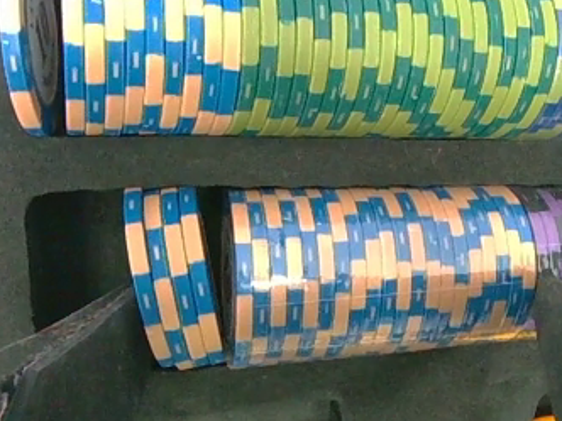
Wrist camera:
sensor-to-point at (297,98) distance (inches): 5.2
sensor-to-point at (498,396) distance (inches): 7.3
sensor-to-point at (366,279) distance (inches): 5.4
